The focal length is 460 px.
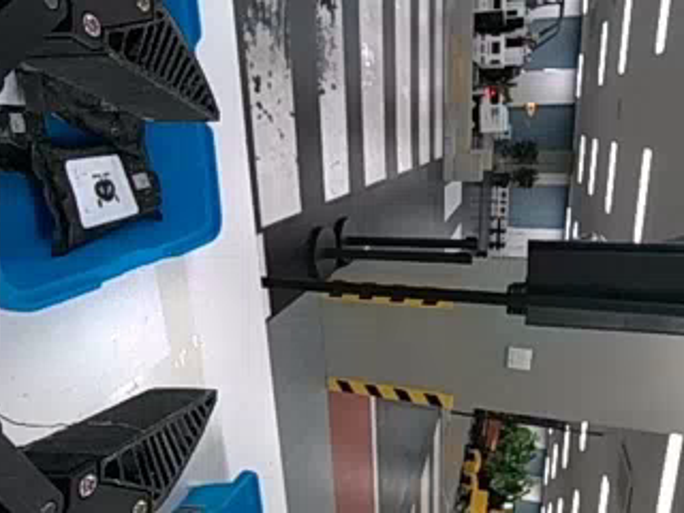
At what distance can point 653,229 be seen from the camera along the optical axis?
4920 millimetres

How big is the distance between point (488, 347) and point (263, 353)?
2018 mm

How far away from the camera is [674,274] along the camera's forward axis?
1485 mm

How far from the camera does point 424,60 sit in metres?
4.989

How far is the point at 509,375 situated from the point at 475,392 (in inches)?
8.99

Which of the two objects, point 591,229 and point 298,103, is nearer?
point 298,103

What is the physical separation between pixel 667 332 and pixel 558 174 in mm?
10165

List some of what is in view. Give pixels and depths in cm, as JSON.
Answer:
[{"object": "labelled packet", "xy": [103, 193], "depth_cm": 42.1}]

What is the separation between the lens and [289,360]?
250.2 centimetres

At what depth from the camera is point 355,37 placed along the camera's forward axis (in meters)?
3.096

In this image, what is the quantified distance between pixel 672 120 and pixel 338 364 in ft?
14.599

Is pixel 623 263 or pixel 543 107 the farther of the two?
pixel 543 107

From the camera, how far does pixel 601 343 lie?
2271 mm

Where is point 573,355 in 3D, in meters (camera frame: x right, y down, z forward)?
(1.229, 0.529, 2.343)

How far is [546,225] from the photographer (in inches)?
431.05

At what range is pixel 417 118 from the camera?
487.7cm

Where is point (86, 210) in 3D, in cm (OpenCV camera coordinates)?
(-21.1, -3.8, 40.3)

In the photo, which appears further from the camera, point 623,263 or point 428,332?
point 428,332
